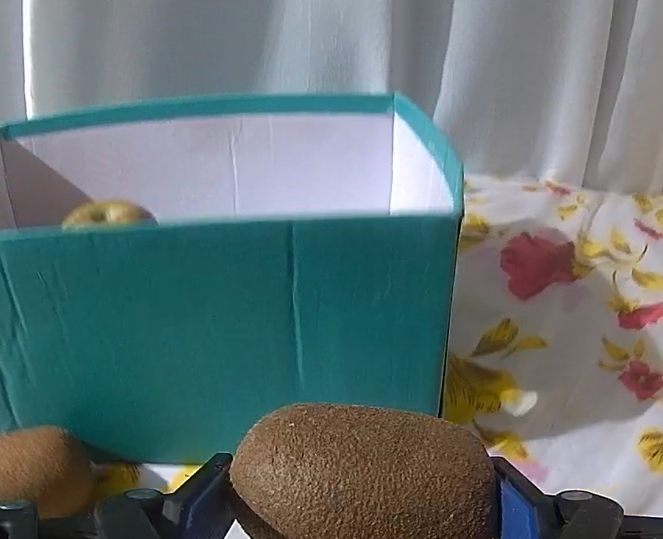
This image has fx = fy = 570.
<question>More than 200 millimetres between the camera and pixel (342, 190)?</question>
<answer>yes</answer>
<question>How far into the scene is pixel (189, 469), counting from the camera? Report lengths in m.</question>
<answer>0.223 metres</answer>
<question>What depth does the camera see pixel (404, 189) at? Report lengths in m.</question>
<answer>0.338 metres</answer>
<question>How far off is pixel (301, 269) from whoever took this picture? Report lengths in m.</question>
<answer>0.181 metres</answer>
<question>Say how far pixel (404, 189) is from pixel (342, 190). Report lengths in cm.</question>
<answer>5.5 centimetres</answer>
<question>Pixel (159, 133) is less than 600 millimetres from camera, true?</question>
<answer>yes</answer>
